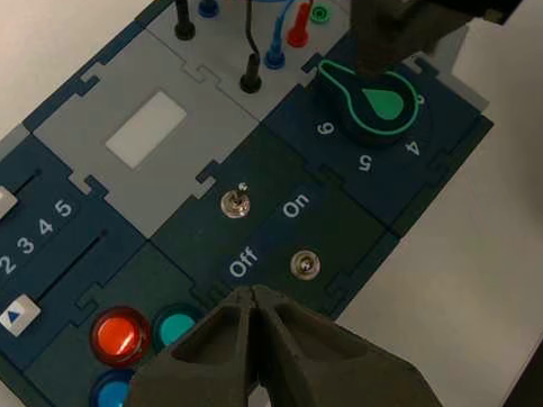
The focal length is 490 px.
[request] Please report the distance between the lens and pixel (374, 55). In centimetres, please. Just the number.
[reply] 23.2
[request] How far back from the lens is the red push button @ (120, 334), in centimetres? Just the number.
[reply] 24.8
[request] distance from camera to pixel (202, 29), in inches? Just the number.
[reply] 12.3
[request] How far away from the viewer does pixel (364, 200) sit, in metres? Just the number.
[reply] 0.292
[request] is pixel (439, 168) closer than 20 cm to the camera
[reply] No.
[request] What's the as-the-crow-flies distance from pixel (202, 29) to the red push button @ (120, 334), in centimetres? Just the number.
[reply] 19.4
